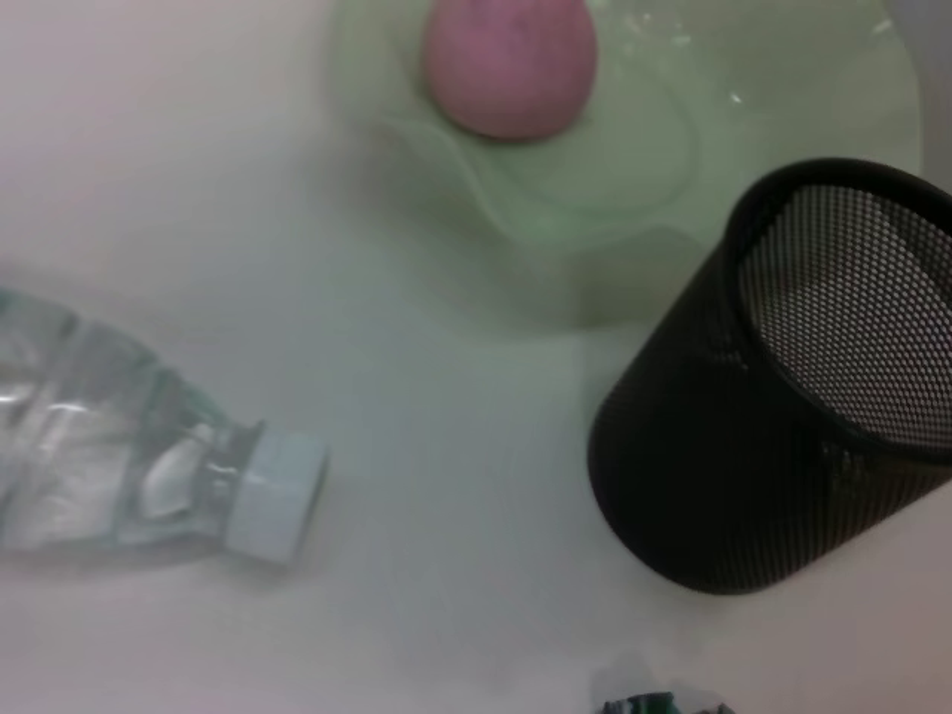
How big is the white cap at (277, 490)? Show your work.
Real span ≈ 3.2 cm
Edge pixels: (256, 557), (296, 434)
Span in the image = sqrt((296 - 256)^2 + (557 - 434)^2) = 129 px
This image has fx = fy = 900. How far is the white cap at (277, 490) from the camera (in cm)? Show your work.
Distance from the camera = focal length * real span / span in the image = 900 * 3.2 / 129 = 22.3 cm
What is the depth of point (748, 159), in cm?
35.8
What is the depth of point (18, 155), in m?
0.297
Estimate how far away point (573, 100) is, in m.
0.332
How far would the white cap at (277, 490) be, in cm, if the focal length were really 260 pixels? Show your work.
Distance from the camera = focal length * real span / span in the image = 260 * 3.2 / 129 = 6.4 cm
